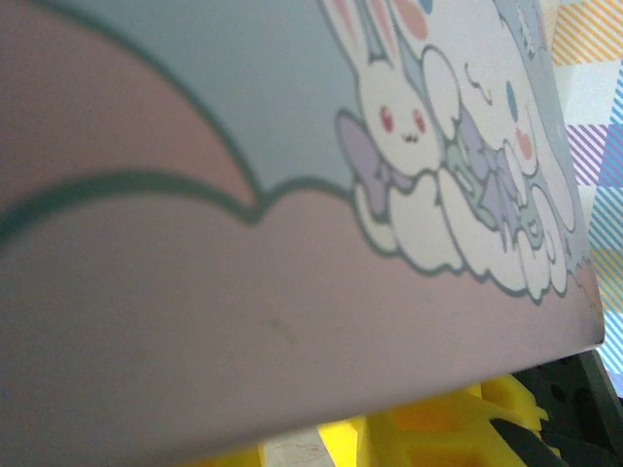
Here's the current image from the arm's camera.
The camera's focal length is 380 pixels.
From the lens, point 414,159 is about 64mm away.
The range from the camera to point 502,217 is 79mm.
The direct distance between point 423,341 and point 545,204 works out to 63mm.
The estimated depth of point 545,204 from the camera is 96mm.
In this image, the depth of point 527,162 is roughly 93mm.
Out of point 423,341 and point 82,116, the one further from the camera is point 423,341.
